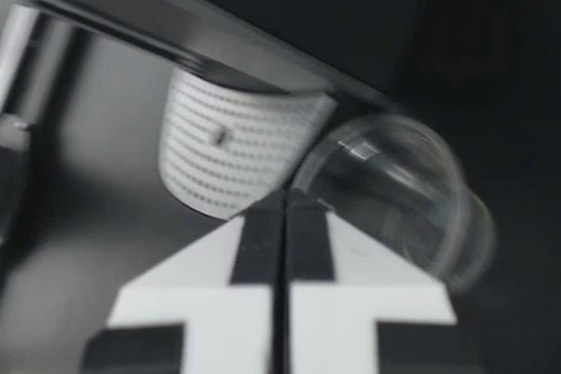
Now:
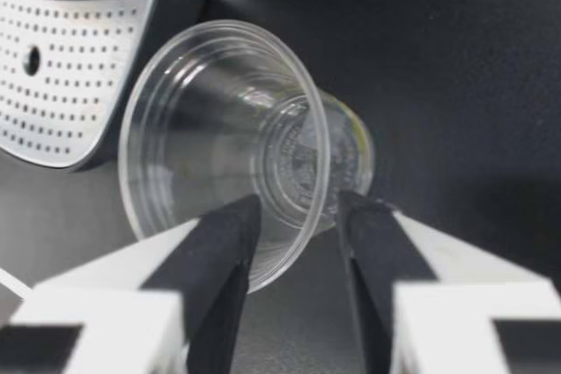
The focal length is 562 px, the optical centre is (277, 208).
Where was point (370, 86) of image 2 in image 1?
[497, 186]
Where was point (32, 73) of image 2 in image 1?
[217, 145]
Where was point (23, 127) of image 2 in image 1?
[200, 184]
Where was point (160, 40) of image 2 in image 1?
[326, 131]
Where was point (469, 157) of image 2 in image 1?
out of view
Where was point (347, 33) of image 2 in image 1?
[483, 142]
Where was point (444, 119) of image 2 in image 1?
[558, 218]
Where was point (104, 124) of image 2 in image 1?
[268, 189]
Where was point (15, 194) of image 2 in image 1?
[174, 239]
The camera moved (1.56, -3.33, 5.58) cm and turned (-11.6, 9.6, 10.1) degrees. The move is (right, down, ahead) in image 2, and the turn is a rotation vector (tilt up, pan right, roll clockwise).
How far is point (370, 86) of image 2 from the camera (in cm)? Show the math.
In image 1: (497, 186)
Lens distortion: small
Without the rotation = (497, 186) rotated by (11.6, -9.6, -10.1) degrees = (383, 44)
Shift in y = 44 − 86 = -42 px
Pixels from centre = 44 − 208 = -164 px
Depth = (focal length × move down − pixels from centre × move ahead) ÷ shift = (562 × (-3.33) − (-164) × 5.58) ÷ (-42) = (-1871.46 − (-915.12)) ÷ (-42) = -956.34 ÷ (-42) = 22.8 cm
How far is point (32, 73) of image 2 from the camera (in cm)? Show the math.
In image 1: (217, 145)
Lens distortion: small
Without the rotation = (217, 145) rotated by (11.6, -9.6, -10.1) degrees = (93, 43)
Shift in x = 93 − 32 = 61 px
Pixels from centre = 93 − 277 = -184 px
Depth = (focal length × move right − pixels from centre × move ahead) ÷ shift = (562 × 1.56 − (-184) × 5.58) ÷ 61 = (876.72 − (-1026.72)) ÷ 61 = 1903.44 ÷ 61 = 31.2 cm
